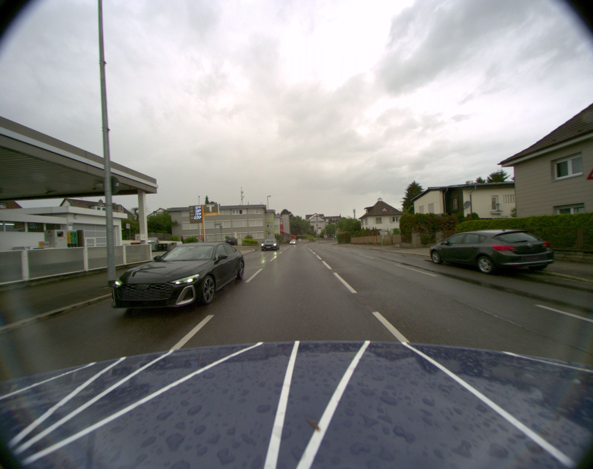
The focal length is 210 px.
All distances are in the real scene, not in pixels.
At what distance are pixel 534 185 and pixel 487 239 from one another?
11.9 meters

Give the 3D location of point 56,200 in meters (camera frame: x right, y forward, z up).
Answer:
(-14.95, 12.93, 2.25)

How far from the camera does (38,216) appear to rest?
55.3 feet

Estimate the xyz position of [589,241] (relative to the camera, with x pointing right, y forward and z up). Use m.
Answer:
(10.72, 7.64, -0.17)

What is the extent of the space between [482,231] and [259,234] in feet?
152

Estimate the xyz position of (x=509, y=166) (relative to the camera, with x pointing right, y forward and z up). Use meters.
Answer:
(15.48, 15.24, 5.13)

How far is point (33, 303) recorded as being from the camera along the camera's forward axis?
5497mm

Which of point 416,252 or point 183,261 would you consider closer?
point 183,261

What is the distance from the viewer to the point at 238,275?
7415 mm

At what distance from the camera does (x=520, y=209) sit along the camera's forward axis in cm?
1496

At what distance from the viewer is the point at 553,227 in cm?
866

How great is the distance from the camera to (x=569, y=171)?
12.3 meters

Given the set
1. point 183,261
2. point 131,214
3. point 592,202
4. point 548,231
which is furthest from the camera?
point 131,214

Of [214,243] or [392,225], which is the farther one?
[392,225]

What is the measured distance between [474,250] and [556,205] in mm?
11133

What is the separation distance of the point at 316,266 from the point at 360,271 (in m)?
2.56

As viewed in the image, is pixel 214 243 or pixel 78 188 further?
pixel 214 243

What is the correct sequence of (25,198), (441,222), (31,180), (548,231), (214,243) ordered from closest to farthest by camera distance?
(548,231)
(31,180)
(25,198)
(441,222)
(214,243)

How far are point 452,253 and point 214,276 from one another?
9.29 metres

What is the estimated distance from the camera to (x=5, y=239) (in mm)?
13621

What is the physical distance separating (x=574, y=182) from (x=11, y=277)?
25.7m

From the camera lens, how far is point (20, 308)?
5.09 metres

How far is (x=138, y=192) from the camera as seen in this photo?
12.2 m
